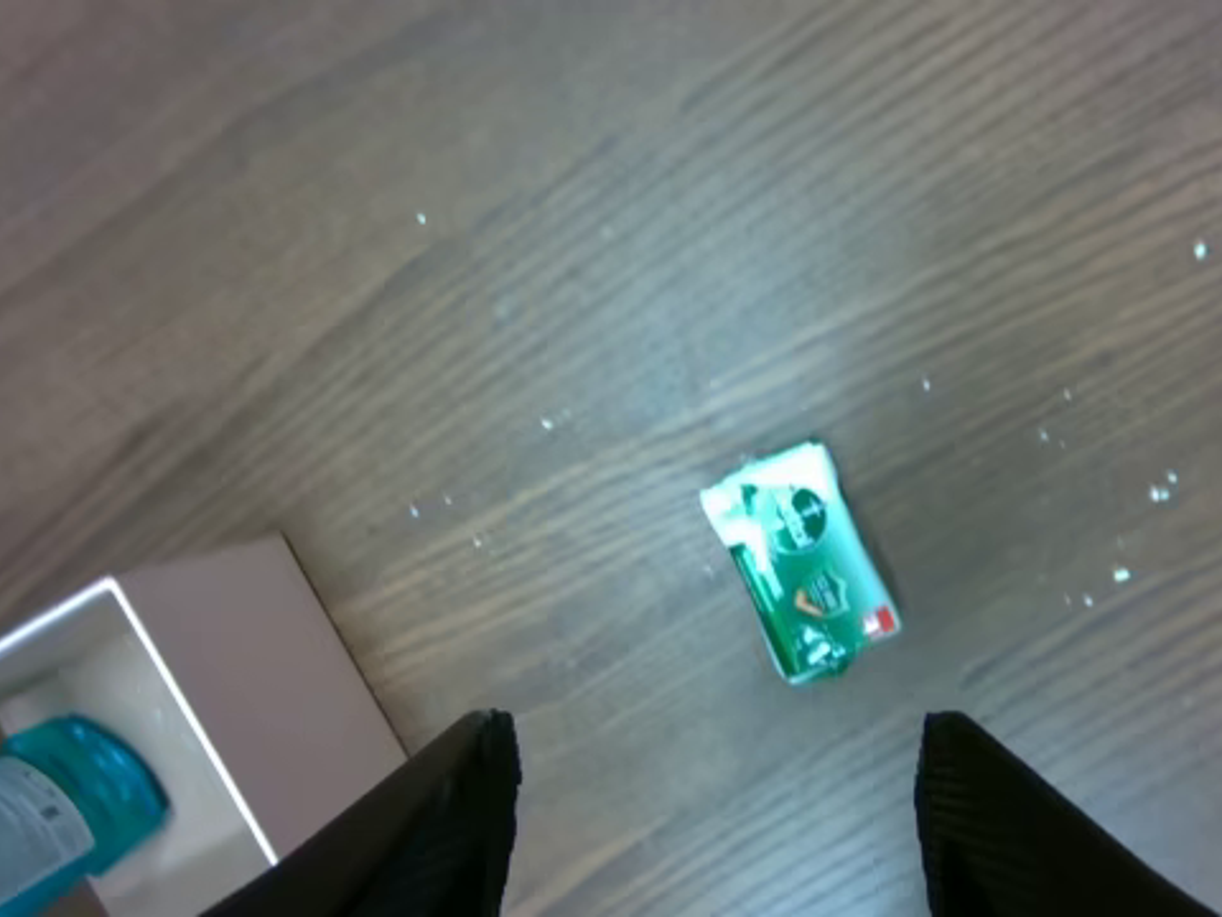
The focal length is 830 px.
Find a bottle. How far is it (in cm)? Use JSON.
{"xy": [24, 826], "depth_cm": 33.8}
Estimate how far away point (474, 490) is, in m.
0.382
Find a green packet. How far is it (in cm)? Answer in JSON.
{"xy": [775, 508], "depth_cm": 33.9}
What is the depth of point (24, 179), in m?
0.396
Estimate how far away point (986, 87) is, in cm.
34.7
